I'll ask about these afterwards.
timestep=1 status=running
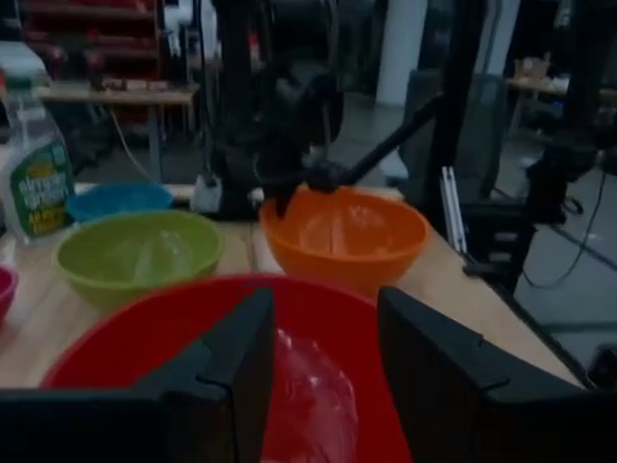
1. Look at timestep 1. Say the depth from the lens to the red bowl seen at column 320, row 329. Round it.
That's 0.4 m.
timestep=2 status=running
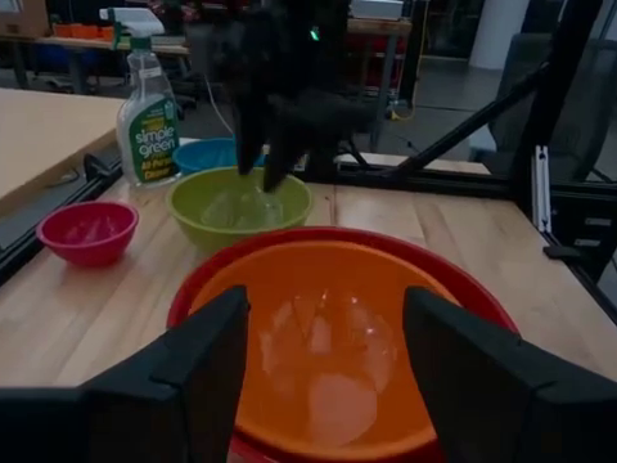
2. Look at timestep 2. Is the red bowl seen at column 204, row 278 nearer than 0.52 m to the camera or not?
Yes.
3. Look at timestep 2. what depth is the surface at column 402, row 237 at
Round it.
The camera is 0.6 m from the surface at column 402, row 237.
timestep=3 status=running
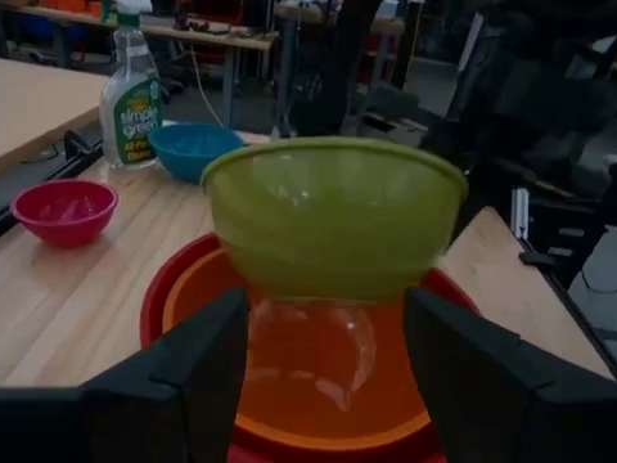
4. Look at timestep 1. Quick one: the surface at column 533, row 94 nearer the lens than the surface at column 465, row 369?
No.
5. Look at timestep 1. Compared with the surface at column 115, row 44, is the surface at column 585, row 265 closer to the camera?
Yes.
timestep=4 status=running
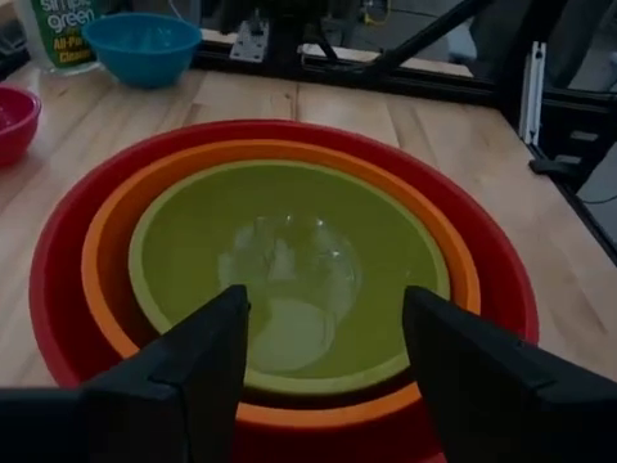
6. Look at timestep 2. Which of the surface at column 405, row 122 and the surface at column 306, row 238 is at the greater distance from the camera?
The surface at column 405, row 122 is the farther one.
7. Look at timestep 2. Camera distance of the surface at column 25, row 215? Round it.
0.6 m or so.
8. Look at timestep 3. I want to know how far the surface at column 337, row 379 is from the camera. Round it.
It's 0.3 m away.
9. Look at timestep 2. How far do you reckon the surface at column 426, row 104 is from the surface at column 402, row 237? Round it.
Just about 3.7 m.
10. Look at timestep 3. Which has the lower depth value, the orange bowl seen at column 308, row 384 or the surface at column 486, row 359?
The surface at column 486, row 359, I think.
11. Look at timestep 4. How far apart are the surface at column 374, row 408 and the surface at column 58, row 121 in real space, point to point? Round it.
I'd say 0.5 m.
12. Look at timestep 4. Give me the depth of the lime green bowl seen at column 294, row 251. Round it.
About 0.3 m from the camera.
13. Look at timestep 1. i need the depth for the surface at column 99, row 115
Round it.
The depth is 3.3 m.
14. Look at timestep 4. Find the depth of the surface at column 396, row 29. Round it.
The camera is 3.3 m from the surface at column 396, row 29.
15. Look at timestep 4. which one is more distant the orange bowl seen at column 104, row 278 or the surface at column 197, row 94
The surface at column 197, row 94, it's more distant.
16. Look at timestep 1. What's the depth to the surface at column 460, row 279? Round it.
Looks like 0.6 m.
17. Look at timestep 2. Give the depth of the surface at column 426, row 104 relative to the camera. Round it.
Somewhere near 4.0 m.
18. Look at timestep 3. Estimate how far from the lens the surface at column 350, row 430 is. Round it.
It's roughly 0.3 m from the lens.
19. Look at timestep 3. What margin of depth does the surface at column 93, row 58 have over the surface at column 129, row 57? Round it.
Something like 2.8 m.
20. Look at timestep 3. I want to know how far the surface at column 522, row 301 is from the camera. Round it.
The camera is 0.5 m from the surface at column 522, row 301.
